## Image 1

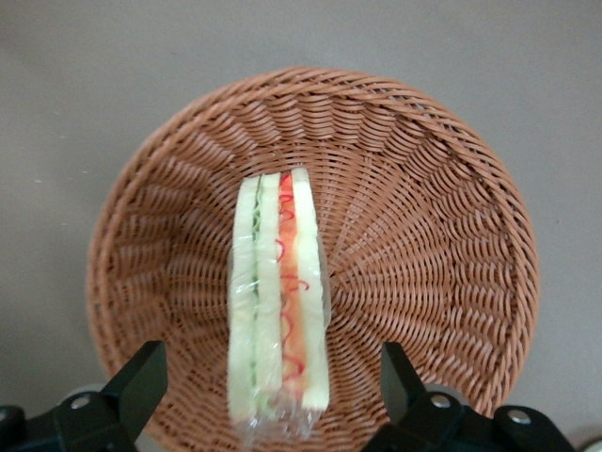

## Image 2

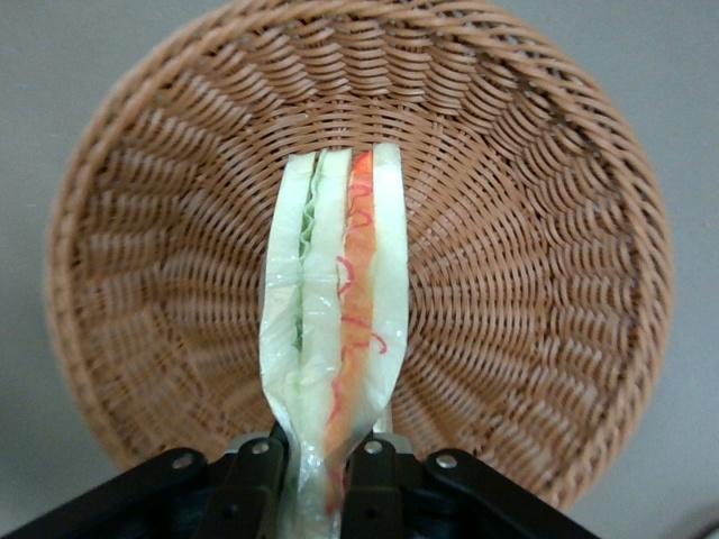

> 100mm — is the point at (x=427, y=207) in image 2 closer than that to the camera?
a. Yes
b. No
b. No
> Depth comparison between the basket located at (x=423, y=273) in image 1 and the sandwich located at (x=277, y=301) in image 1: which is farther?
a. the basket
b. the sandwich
a. the basket
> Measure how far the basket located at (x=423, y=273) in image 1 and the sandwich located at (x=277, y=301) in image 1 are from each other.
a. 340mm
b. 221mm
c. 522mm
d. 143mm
d. 143mm
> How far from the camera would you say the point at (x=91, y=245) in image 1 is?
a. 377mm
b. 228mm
b. 228mm
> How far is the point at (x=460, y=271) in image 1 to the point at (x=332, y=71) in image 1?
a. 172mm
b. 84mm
a. 172mm
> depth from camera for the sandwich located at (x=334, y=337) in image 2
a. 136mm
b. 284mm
a. 136mm
